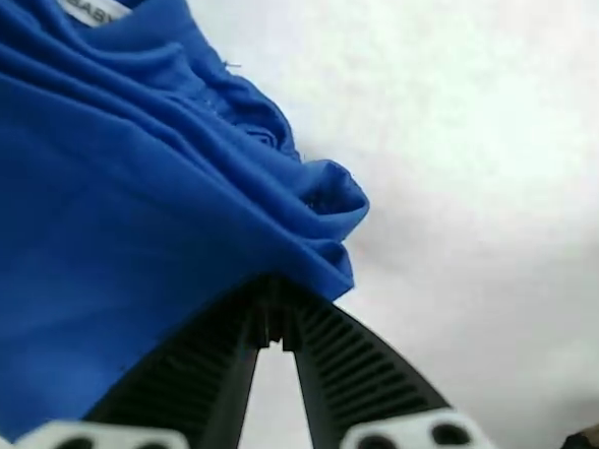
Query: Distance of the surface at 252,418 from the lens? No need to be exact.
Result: 21 centimeters
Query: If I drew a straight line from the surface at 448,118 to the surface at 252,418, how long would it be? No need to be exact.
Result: 15 centimeters
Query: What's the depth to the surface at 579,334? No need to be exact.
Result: 19 centimeters
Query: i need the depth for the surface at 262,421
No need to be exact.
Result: 21 centimeters
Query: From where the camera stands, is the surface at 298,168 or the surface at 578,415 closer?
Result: the surface at 298,168
